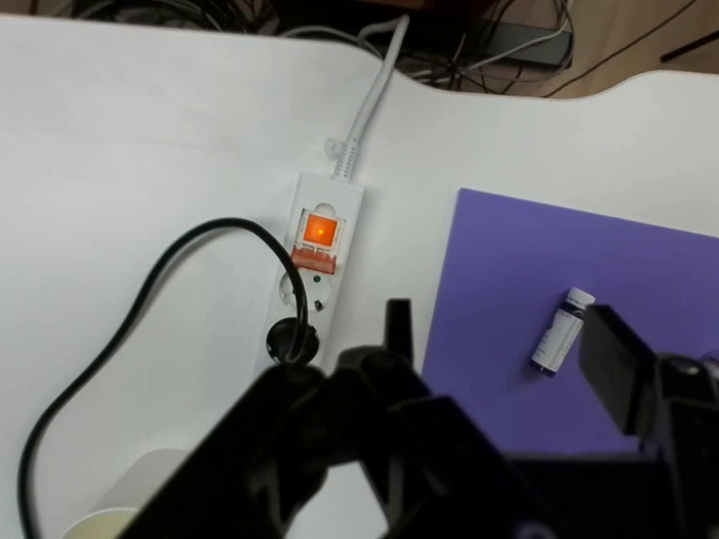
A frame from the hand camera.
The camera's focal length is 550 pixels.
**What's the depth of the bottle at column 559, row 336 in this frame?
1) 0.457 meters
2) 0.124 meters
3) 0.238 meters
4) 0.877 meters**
1

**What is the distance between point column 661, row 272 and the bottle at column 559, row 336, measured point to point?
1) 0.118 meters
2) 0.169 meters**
1

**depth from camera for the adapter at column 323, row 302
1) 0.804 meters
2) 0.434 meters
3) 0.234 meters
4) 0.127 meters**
2

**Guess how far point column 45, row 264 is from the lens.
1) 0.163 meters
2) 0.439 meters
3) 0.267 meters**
2

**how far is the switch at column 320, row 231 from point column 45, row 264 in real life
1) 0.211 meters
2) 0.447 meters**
1

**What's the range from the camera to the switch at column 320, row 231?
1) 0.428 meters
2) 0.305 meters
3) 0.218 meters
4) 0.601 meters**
1

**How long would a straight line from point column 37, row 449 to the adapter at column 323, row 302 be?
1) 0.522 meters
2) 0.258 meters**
2

